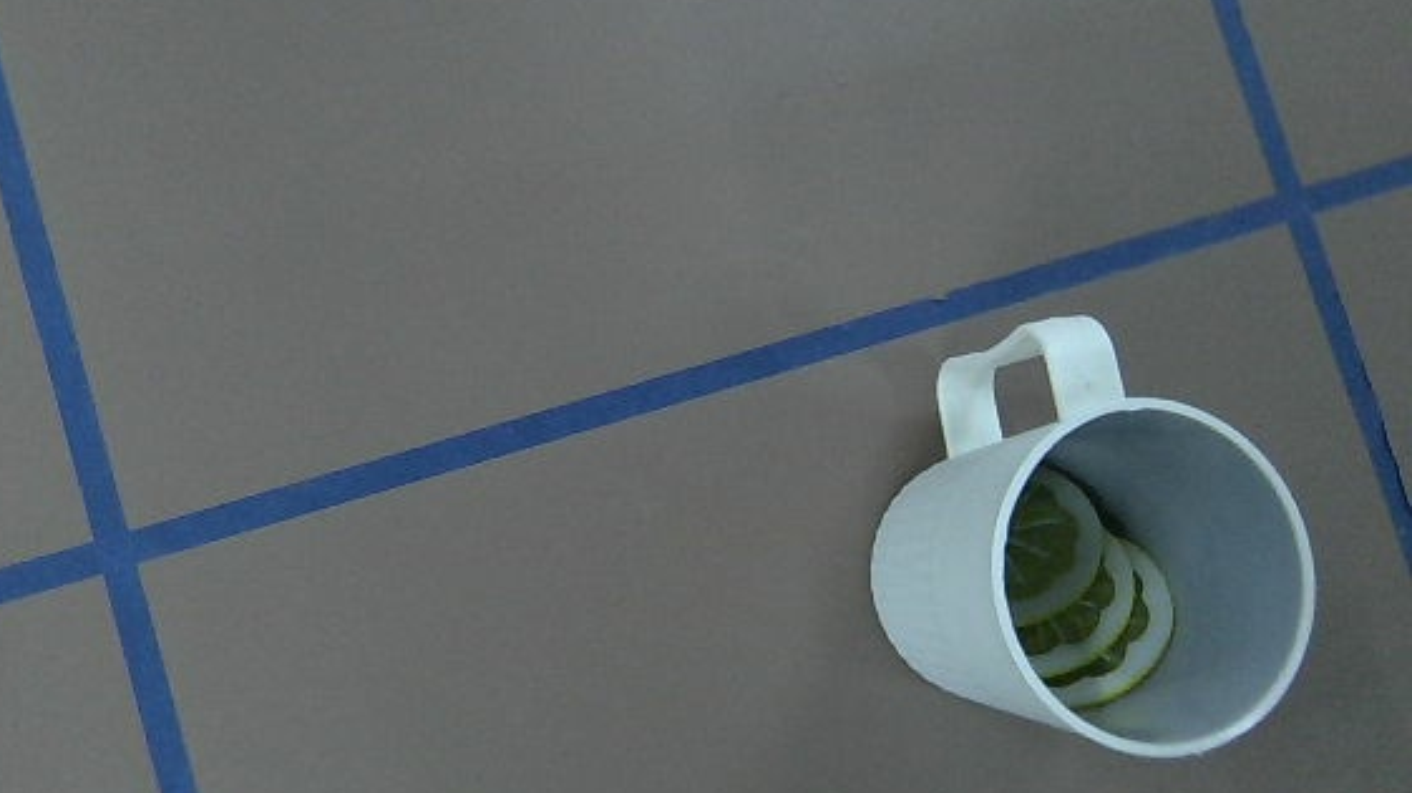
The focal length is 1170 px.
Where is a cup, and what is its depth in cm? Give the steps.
Location: (1191, 489)
Edges: (1040, 721), (1164, 402)
Size in the image = sqrt((1164 - 1040)^2 + (721 - 402)^2) = 342 px
Real size ≈ 8.4 cm
Depth = focal length * real size / size in the image = 1170 * 8.4 / 342 = 28.7 cm
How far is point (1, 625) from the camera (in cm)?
34.1
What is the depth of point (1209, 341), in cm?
39.5
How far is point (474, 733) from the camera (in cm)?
35.5
